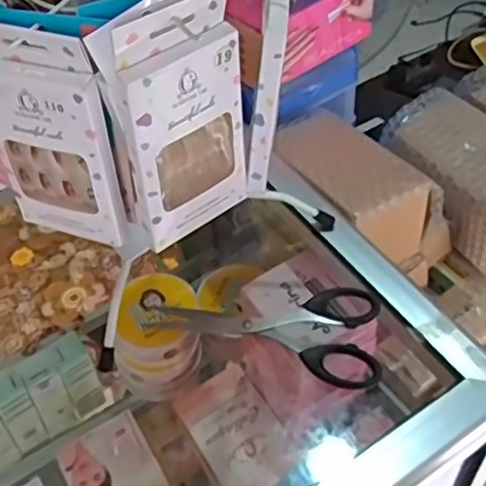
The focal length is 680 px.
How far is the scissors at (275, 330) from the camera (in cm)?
45.8
